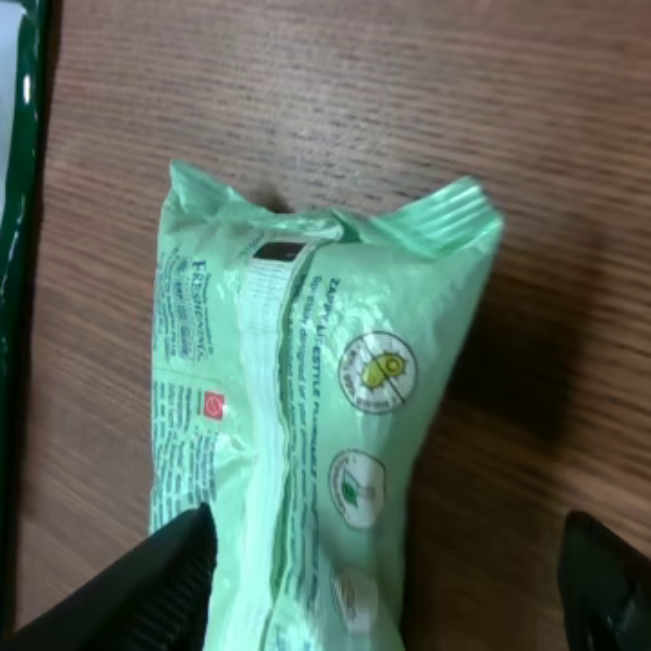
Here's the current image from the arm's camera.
1. How far do the arm's fingertips sit from the green package located at (317, 299)?
a) 6.3cm
b) 2.6cm
c) 4.0cm
d) 9.8cm
c
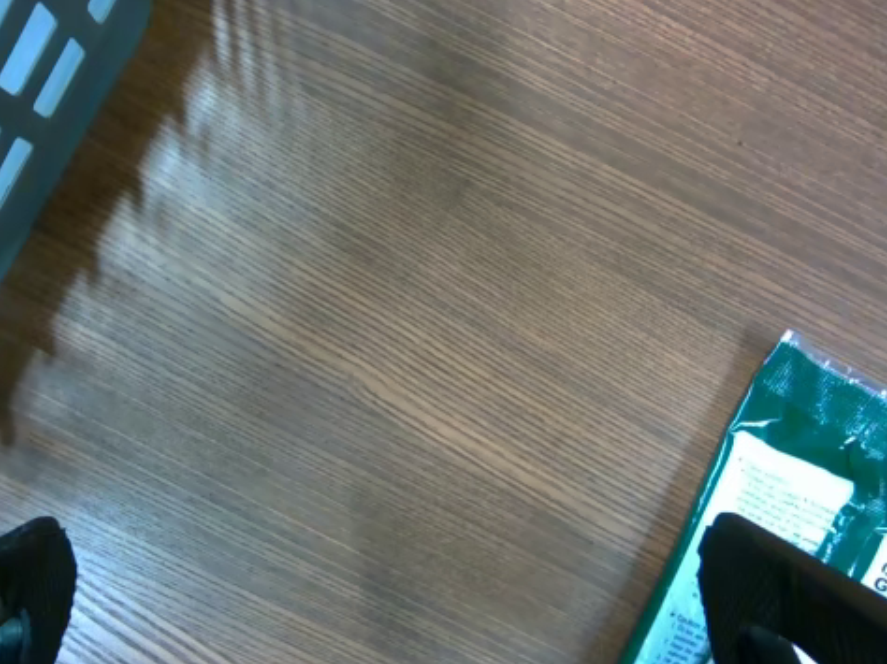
2. How far do the arm's fingertips sit from the green glove pack located at (848, 468)?
a) 24.5cm
b) 52.7cm
c) 11.4cm
a
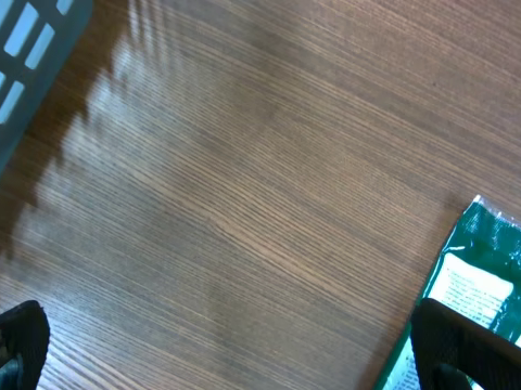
3. How far do the arm's fingertips sit from the green package located at (503, 277)?
a) 40.5cm
b) 25.4cm
b
